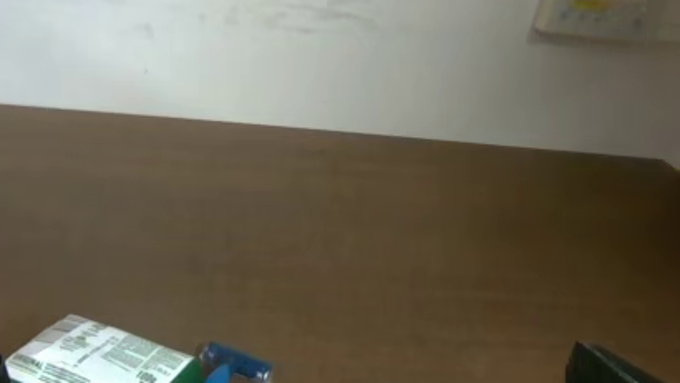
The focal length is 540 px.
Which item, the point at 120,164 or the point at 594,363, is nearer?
the point at 594,363

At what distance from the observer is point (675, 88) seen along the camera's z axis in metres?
0.687

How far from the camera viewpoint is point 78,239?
38.0 centimetres

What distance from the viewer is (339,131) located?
64.4cm

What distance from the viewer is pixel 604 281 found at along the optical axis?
1.525 ft

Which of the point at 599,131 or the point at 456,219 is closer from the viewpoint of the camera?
the point at 456,219

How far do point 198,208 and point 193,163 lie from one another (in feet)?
0.268

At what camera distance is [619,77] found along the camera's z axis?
66.6cm

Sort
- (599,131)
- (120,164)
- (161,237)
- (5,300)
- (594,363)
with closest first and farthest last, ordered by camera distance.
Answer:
1. (594,363)
2. (5,300)
3. (161,237)
4. (120,164)
5. (599,131)

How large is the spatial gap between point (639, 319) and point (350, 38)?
37.0 centimetres

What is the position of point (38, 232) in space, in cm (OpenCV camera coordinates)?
(-22.7, 3.1, 37.9)

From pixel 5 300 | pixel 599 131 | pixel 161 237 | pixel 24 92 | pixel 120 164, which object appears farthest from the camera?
pixel 599 131

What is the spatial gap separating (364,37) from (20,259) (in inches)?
16.02

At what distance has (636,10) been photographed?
0.619 metres

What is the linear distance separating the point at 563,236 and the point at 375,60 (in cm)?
26.2

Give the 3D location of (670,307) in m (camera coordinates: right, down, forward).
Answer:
(0.252, 0.089, 0.449)

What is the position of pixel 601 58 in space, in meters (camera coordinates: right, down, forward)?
(0.293, -0.151, 0.650)

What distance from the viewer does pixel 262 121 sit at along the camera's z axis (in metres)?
0.622

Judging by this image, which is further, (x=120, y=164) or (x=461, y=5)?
(x=461, y=5)

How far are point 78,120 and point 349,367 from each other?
1.341ft

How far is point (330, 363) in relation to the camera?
327 millimetres

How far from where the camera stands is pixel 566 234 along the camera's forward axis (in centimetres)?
52.4

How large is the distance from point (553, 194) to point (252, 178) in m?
0.316
